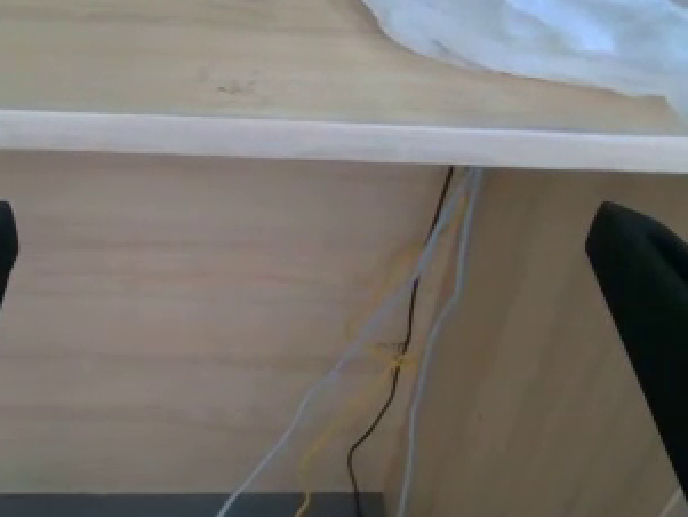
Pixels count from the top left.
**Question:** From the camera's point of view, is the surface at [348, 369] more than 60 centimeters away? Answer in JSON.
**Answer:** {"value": true}

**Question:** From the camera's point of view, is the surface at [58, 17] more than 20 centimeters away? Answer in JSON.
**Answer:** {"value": true}

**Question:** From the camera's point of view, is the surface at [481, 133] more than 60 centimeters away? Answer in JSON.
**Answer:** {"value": false}

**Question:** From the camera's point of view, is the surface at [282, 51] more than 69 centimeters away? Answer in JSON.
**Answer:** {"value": false}

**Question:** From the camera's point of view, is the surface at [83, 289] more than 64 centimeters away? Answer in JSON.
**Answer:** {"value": true}

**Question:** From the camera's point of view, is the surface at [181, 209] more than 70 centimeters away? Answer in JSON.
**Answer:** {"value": true}

